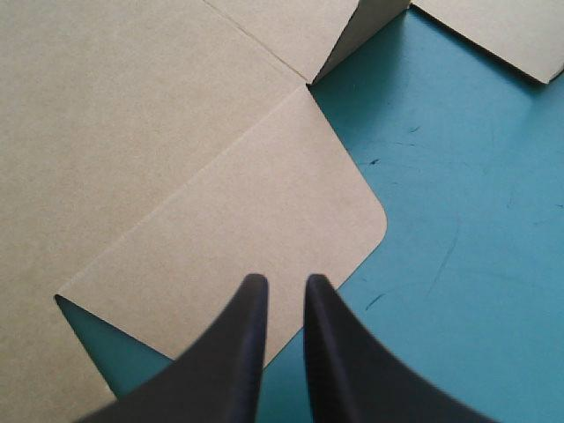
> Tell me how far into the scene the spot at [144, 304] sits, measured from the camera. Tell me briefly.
The spot at [144, 304] appears at a camera distance of 21.6 centimetres.
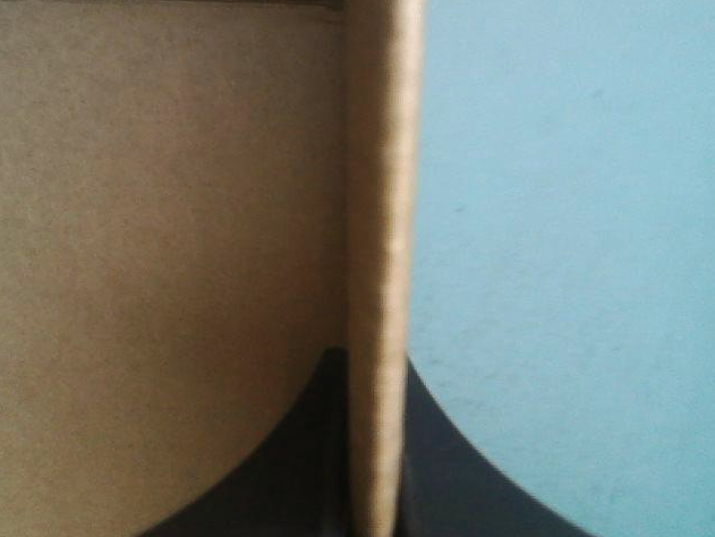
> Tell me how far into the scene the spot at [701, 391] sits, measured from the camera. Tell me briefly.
The spot at [701, 391] appears at a camera distance of 29.6 centimetres.
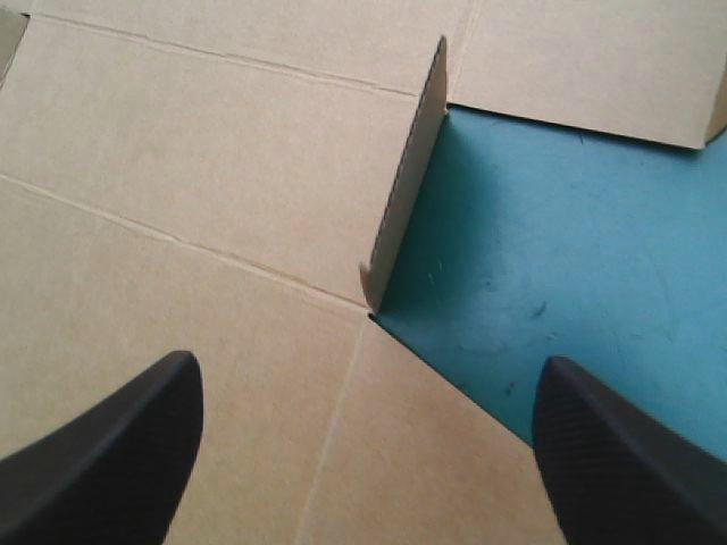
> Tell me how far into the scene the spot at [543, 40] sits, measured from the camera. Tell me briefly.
The spot at [543, 40] appears at a camera distance of 24.4 centimetres.
